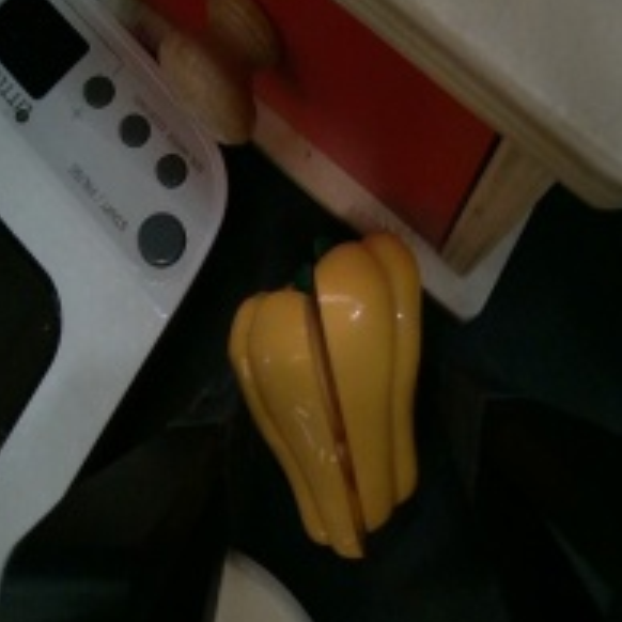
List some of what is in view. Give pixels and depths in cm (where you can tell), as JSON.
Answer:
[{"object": "red wooden block", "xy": [395, 88]}, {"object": "white scale", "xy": [40, 171], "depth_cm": 14.5}, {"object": "yellow squash", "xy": [338, 402]}]

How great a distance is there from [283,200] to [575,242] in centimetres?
9.3

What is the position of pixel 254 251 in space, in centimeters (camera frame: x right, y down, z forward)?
(-1.8, -1.4, 16.1)

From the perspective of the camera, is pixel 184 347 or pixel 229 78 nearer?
pixel 229 78

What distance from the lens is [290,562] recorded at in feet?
0.492

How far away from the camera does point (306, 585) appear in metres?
0.149

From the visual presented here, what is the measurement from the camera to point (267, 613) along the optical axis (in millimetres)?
137

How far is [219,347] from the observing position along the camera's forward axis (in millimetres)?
160

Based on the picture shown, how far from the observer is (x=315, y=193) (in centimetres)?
15.7

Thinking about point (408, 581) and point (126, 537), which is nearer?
point (126, 537)

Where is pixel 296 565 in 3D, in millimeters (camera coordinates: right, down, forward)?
(-4, 58, 150)

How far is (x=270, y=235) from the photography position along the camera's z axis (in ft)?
0.529

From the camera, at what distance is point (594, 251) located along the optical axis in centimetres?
15.6

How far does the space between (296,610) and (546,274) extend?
0.352ft

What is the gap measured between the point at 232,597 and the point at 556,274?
12.2cm

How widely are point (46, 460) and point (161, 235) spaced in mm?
55

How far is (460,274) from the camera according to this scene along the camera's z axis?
0.491 ft
